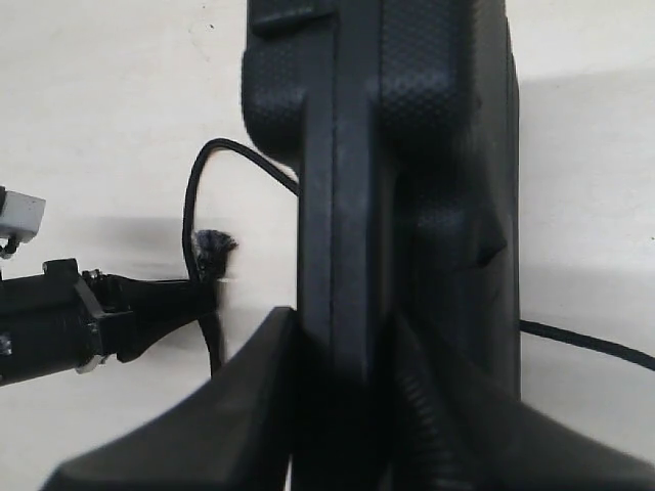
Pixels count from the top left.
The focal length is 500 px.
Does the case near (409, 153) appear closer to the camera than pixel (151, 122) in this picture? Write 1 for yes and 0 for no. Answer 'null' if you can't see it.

1

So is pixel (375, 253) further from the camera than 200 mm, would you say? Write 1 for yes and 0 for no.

0

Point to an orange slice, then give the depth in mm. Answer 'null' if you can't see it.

null

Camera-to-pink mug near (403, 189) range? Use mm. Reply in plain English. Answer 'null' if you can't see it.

null

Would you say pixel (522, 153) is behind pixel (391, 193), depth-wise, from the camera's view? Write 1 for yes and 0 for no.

1

